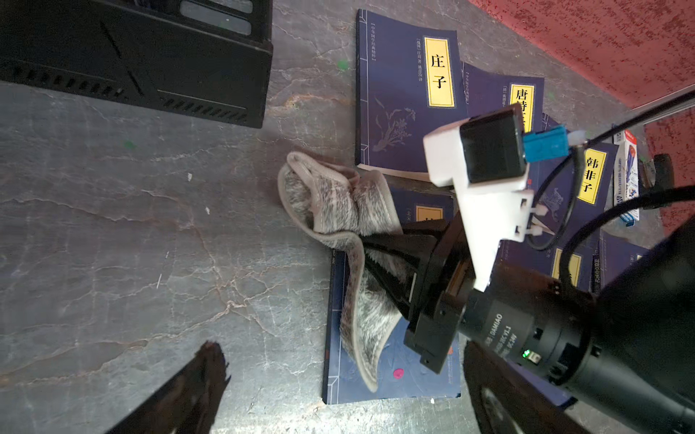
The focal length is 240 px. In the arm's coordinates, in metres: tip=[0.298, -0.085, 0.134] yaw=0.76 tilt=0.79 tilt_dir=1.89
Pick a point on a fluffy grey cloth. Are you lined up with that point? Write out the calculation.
Fluffy grey cloth: pixel (341, 207)
Where the gripper would land if it went straight down: (287, 311)
Gap right in the picture ≈ 0.031 m
Gap up in the picture ≈ 0.077 m
Picture right, in the arm's axes = (cos(yaw), sin(yaw)) = (cos(0.76), sin(0.76)) = (0.725, 0.689)
Picture up, in the arm's axes = (-sin(yaw), cos(yaw)) = (-0.689, 0.725)
Move = gap right × picture right + gap up × picture up = 0.031 × (0.725, 0.689) + 0.077 × (-0.689, 0.725) = (-0.031, 0.077) m
New position = tip + move = (0.298, -0.085) + (-0.031, 0.077) = (0.267, -0.008) m
Distance to move = √((-0.031)² + 0.077²) = 0.083 m
Lined up (within 0.02 m)? 0.083 ≥ 0.02, so no
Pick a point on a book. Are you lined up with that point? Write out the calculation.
Book: pixel (409, 88)
Where the gripper would land if it went straight down: (287, 311)
Gap right in the picture ≈ 0.126 m
Gap up in the picture ≈ 0.227 m
Picture right, in the arm's axes = (cos(yaw), sin(yaw)) = (cos(0.76), sin(0.76)) = (0.725, 0.689)
Picture up, in the arm's axes = (-sin(yaw), cos(yaw)) = (-0.689, 0.725)
Move = gap right × picture right + gap up × picture up = 0.126 × (0.725, 0.689) + 0.227 × (-0.689, 0.725) = (-0.065, 0.251) m
New position = tip + move = (0.298, -0.085) + (-0.065, 0.251) = (0.233, 0.166) m
Distance to move = √((-0.065)² + 0.251²) = 0.259 m
Lined up (within 0.02 m)? 0.259 ≥ 0.02, so no
